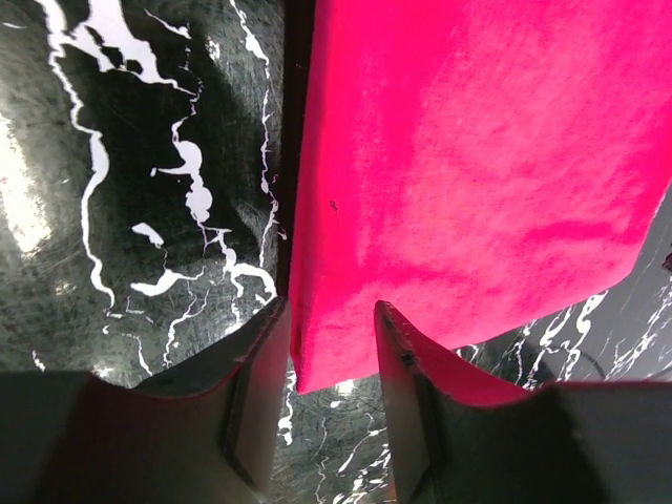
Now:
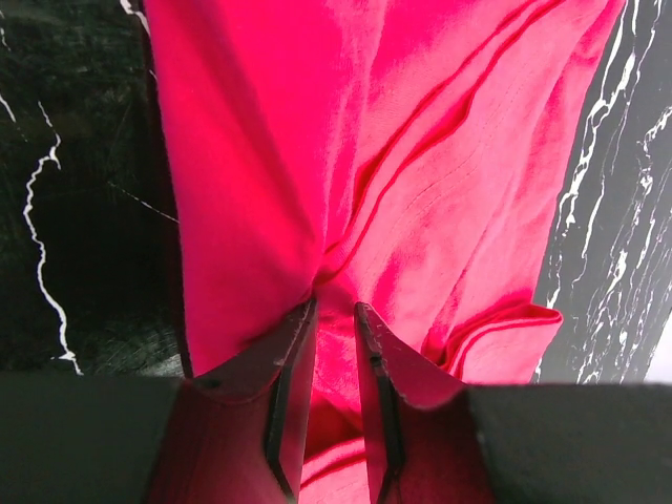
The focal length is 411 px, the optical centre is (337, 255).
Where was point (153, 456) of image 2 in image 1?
on the gripper
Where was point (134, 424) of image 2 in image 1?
on the gripper
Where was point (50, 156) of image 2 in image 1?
out of view
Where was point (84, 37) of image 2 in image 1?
out of view
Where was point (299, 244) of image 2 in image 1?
moved
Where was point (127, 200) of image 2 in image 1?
moved
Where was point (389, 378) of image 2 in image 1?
on the gripper
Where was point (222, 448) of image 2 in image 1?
on the gripper
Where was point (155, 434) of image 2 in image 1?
on the gripper
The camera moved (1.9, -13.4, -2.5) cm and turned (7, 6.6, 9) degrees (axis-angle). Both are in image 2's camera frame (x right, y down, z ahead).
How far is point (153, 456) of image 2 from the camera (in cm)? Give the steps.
Match in image 1: it moves with the camera, so can't triangulate
Depth ≈ 3.3 cm
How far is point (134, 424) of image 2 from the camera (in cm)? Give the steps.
Match in image 1: it moves with the camera, so can't triangulate
Depth ≈ 3.2 cm
